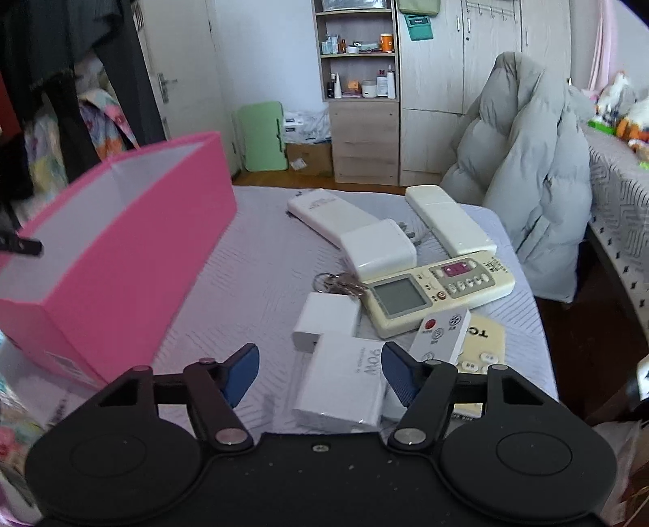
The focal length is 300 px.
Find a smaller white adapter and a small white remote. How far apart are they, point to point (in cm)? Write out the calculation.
Smaller white adapter: pixel (327, 318), depth ≈ 21.0 cm
Small white remote: pixel (440, 335), depth ≈ 18.5 cm
Offset across the image ≈ 7.4 cm
Depth offset = 21.0 − 18.5 = 2.5 cm
Distance = √(offset across the image² + depth offset²) = √(7.4² + 2.5²) = 7.8 cm
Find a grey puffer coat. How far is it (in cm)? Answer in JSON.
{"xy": [536, 162], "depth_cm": 49.5}
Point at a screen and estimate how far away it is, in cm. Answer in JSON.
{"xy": [400, 296], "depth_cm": 22.7}
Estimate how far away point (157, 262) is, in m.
0.218
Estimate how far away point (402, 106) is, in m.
1.553
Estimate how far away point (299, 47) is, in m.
1.658
